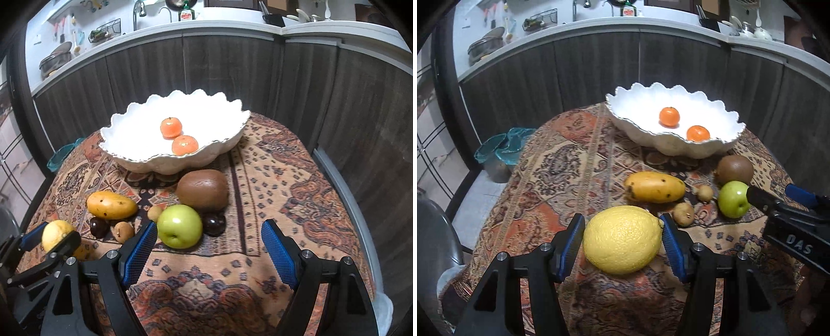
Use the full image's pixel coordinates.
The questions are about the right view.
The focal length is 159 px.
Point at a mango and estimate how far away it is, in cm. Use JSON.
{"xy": [654, 187], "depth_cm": 16.5}
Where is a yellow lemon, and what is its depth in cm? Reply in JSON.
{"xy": [622, 238], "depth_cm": 9.1}
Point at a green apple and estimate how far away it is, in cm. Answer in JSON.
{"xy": [733, 198], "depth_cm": 15.0}
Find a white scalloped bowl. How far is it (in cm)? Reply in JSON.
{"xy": [675, 148], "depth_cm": 20.5}
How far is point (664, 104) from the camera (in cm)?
37.6
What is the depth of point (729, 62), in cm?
48.6
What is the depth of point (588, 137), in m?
0.30
